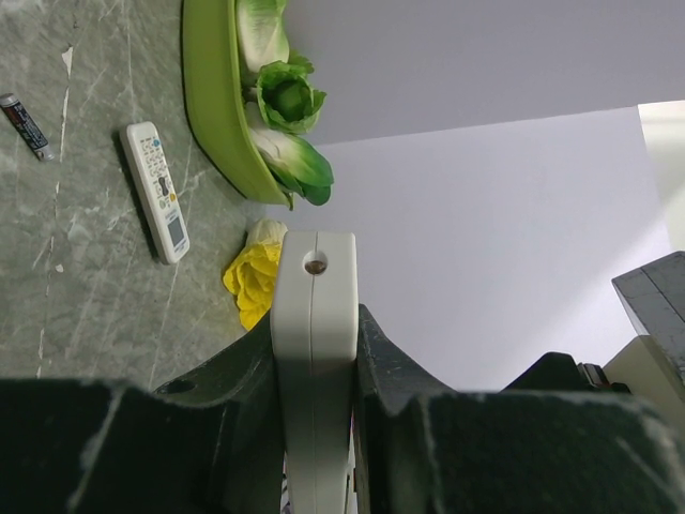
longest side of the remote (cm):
12.9
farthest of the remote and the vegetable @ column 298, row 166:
vegetable
